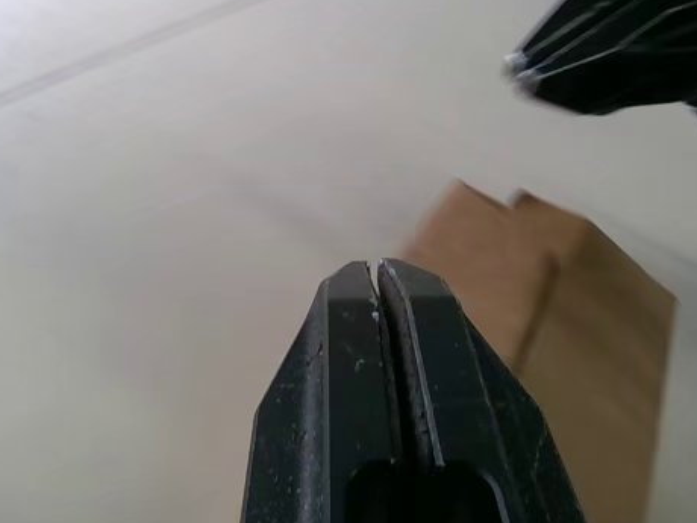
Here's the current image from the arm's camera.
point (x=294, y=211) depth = 246 mm
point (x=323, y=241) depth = 239 mm
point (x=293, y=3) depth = 388 mm
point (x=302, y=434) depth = 64 mm
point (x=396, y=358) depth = 72 mm
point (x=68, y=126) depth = 246 mm
